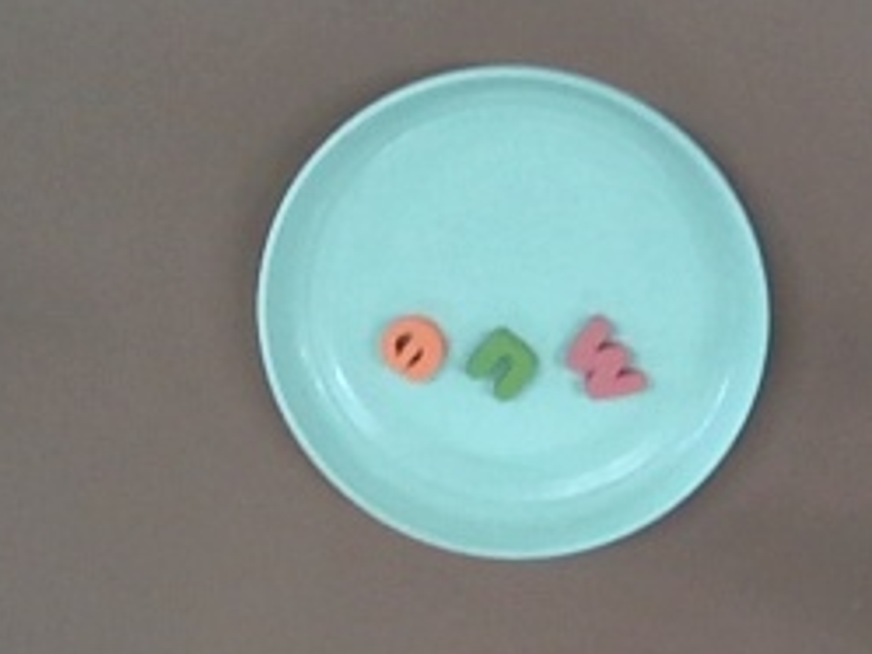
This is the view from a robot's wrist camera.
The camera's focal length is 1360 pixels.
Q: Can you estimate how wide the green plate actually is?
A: 200 millimeters
